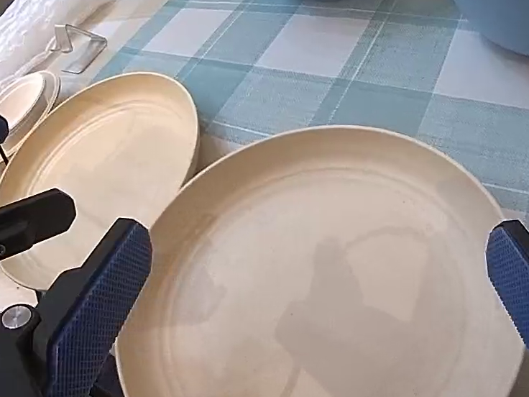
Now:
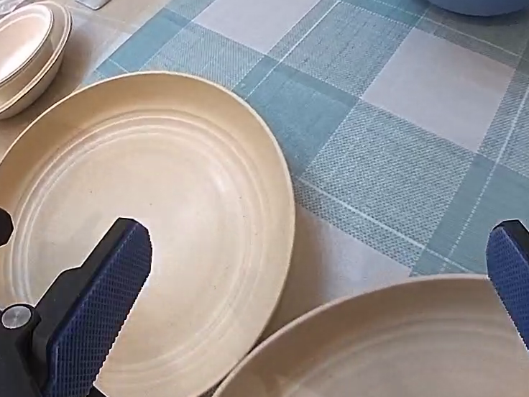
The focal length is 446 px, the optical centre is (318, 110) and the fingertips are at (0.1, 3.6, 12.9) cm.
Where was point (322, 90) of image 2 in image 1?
[228, 67]
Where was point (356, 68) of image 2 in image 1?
[252, 49]
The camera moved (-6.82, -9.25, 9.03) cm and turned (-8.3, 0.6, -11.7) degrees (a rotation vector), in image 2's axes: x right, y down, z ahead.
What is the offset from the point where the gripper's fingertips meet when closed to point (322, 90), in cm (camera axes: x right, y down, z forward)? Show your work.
Match in image 1: (228, 67)
Lens distortion: small
With the camera's turn undone = (228, 67) rotated by (8.3, -0.6, 11.7) degrees = (238, -18)
Parallax in y = -18 - 90 = -108 px
Pixels from centre = -18 - 110 = -128 px
Depth = (focal length × move down - pixels from centre × move ahead) / parallax = (446 × (-9.25) - (-128) × 9.03) / (-108) = (-4125.5 - (-1155.84)) / (-108) = -2969.66 / (-108) = 27.5 cm
Right of the camera = (x - centre x) × depth / focal length = (322 - 318) × 27.5 / 446 = 0.2 cm
Down from the camera = (y - centre y) × depth / focal length = (90 - 110) × 27.5 / 446 = -1.2 cm
Offset = (right, down, depth) - fingertips = (0.2, -1.2, 27.5) - (0.1, 3.6, 12.9) = (0.1, -4.8, 14.6) cm
Between the fingers? no
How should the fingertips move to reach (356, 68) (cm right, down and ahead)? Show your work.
Match in image 1: (252, 49)
Lens distortion: small
With the camera's turn undone = (252, 49) rotated by (8.3, -0.6, 11.7) degrees = (266, -32)
Parallax in y = -32 - 68 = -100 px
Pixels from centre = -32 - 110 = -142 px
Depth = (focal length × move down - pixels from centre × move ahead) / parallax = (446 × (-9.25) - (-142) × 9.03) / (-100) = (-4125.5 - (-1282.26)) / (-100) = -2843.24 / (-100) = 28.4 cm
Right of the camera = (x - centre x) × depth / focal length = (356 - 318) × 28.4 / 446 = 2.4 cm
Down from the camera = (y - centre y) × depth / focal length = (68 - 110) × 28.4 / 446 = -2.7 cm
Offset = (right, down, depth) - fingertips = (2.4, -2.7, 28.4) - (0.1, 3.6, 12.9) = (2.3, -6.3, 15.5) cm
Between the fingers? no
